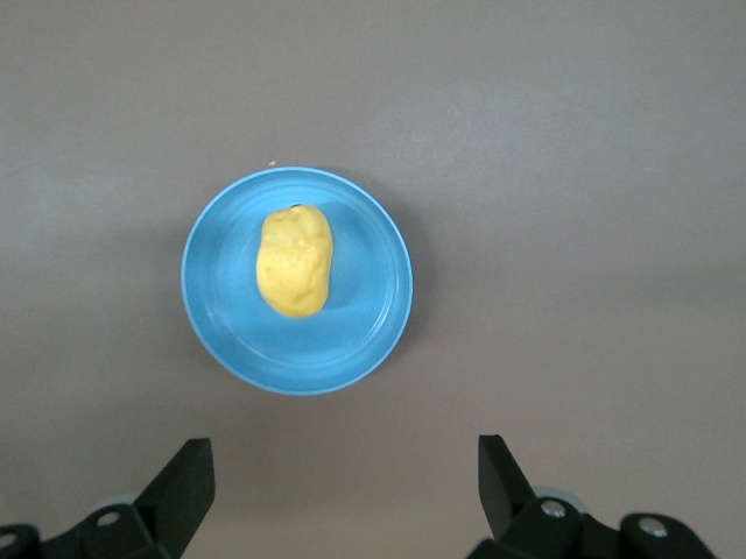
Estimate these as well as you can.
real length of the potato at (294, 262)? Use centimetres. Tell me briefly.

Estimated 8.9 cm.

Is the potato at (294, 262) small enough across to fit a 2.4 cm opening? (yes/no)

no

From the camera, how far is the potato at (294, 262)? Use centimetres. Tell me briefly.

The potato at (294, 262) sits about 35.4 cm away.

